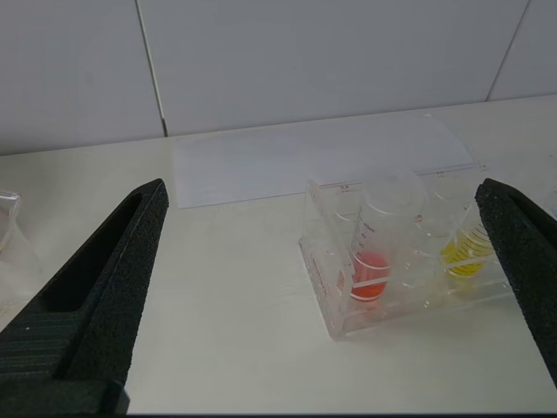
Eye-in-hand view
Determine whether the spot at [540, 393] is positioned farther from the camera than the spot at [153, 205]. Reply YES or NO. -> YES
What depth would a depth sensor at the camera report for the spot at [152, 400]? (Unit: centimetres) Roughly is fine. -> 25 centimeters
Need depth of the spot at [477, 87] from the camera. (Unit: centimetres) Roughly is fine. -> 48 centimeters
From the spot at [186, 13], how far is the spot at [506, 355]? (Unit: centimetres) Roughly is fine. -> 37 centimeters
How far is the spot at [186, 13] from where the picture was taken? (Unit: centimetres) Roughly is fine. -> 35 centimeters
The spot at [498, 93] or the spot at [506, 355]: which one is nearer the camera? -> the spot at [506, 355]
